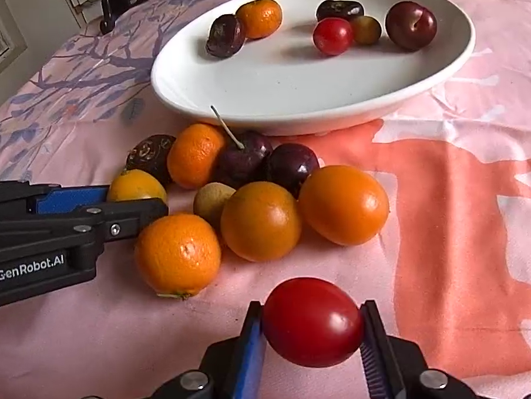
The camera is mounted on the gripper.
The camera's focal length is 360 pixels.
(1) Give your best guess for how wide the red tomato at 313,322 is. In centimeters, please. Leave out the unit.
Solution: 3.1
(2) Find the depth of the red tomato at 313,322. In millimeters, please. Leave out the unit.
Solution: 102
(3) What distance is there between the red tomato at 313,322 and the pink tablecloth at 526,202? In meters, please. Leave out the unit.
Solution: 0.133
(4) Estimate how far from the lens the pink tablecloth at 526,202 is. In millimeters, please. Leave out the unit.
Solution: 165
